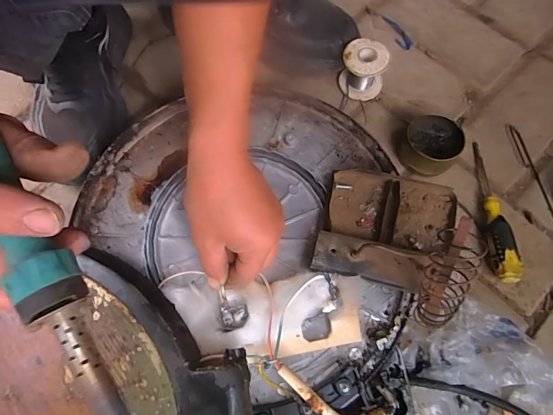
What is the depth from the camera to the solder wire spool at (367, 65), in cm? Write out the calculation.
Edge pixels: (371, 39), (353, 100)
Physical span across the view ≈ 7.8 cm
Span in pixels = √((371 − 353)² + (100 − 39)²) = 64 px
Focal length ≈ 360 px
Depth = focal length × physical span ÷ span in pixels = 360 × 7.8 ÷ 64 = 43.9 cm
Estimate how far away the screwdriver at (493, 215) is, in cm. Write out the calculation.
Edge pixels: (472, 142), (512, 283)
Physical span across the view ≈ 16.3 cm
Span in pixels = √((512 − 472)² + (283 − 142)²) = 147 px
Depth = focal length × physical span ÷ span in pixels = 360 × 16.3 ÷ 147 = 39.9 cm
